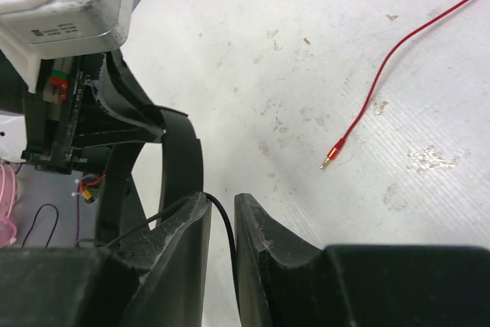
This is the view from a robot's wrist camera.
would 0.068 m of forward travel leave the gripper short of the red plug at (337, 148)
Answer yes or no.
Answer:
Yes.
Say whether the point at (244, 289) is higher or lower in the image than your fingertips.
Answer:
In the image, the point at (244, 289) appears lower than the fingertips.
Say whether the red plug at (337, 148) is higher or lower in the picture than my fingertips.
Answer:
The red plug at (337, 148) is higher in the picture.
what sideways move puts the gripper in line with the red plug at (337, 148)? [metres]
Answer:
Looks like 0.118 m right.
